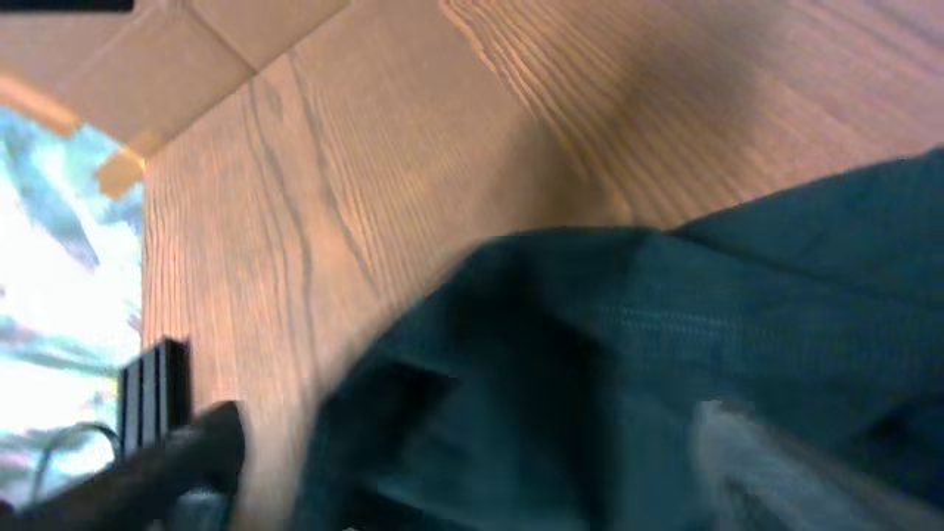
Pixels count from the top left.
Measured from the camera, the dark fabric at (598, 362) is 10.8 inches away.
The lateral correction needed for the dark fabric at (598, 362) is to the right.
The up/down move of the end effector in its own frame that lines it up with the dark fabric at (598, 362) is 3.7 inches down.
